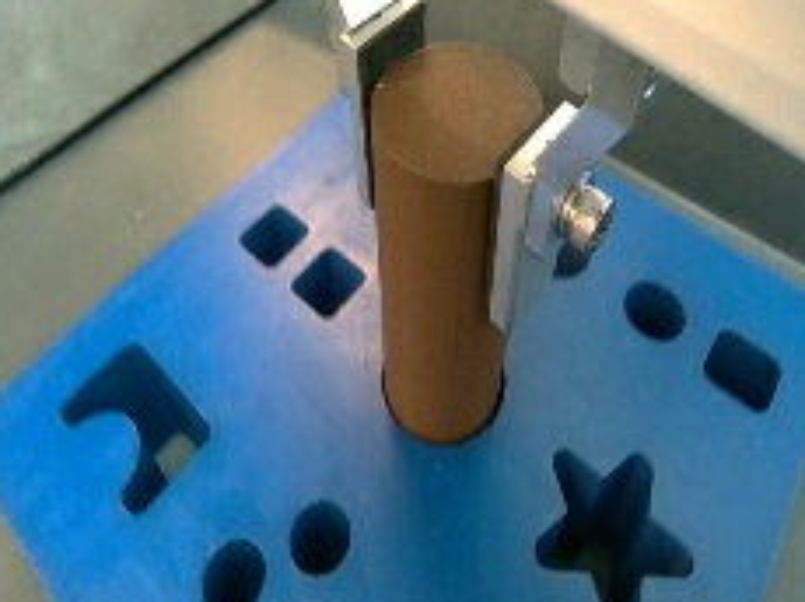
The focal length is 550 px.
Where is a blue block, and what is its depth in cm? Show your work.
Position in the image: (211, 477)
Edges: (16, 384), (768, 579)
Size in pixels = sqrt((768 - 16)^2 + (579 - 384)^2) = 777 px
Physical size ≈ 25.4 cm
Distance from the camera = focal length * physical size / size in pixels = 550 * 25.4 / 777 = 18.0 cm
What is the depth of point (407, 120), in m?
0.122
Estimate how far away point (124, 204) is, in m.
0.325
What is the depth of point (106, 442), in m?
0.184
